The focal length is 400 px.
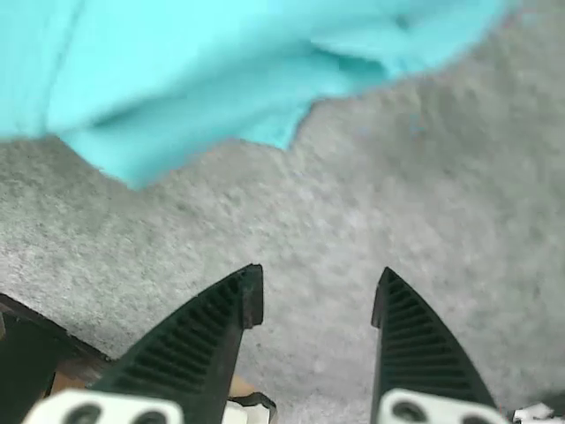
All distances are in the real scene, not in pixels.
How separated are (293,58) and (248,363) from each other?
7.53 inches

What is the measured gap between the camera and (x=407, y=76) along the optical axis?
0.508 feet

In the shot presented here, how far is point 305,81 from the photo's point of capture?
0.155 metres

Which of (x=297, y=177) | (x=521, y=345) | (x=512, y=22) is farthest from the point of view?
(x=521, y=345)

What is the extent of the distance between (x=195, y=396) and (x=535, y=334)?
21.8 cm

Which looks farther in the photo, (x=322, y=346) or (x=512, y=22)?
(x=322, y=346)

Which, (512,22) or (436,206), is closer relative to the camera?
(512,22)

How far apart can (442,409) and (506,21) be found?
0.444 feet

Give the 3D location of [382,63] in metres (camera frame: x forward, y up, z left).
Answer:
(0.152, 0.057, -0.035)

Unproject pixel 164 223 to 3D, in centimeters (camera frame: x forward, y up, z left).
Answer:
(20.1, -0.6, 6.4)

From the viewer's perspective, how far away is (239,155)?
0.177 m

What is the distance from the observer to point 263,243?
0.667ft

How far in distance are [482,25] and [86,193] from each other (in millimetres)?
184

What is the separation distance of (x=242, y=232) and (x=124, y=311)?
0.097m

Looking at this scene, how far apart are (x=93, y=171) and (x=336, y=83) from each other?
119 mm

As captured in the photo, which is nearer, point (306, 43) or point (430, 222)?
point (306, 43)

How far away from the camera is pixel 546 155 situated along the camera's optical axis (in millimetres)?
169

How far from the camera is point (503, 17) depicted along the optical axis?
142 millimetres

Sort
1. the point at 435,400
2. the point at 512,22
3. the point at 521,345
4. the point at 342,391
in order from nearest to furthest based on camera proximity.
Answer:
the point at 435,400, the point at 512,22, the point at 521,345, the point at 342,391

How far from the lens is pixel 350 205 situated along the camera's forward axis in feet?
0.617

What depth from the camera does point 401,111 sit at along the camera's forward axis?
0.162 m

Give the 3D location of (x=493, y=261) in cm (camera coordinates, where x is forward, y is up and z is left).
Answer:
(20.1, -2.4, -10.2)

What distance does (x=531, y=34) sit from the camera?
144 millimetres
